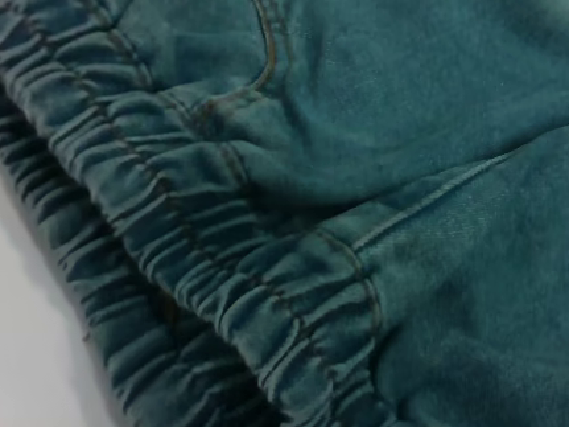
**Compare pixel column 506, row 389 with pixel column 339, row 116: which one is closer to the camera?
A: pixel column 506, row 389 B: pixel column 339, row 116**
A

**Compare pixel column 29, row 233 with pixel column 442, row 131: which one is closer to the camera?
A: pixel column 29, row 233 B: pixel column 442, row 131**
A

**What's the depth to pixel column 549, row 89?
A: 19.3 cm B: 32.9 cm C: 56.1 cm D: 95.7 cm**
B

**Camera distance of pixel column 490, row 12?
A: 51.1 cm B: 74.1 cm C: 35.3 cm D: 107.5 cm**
C

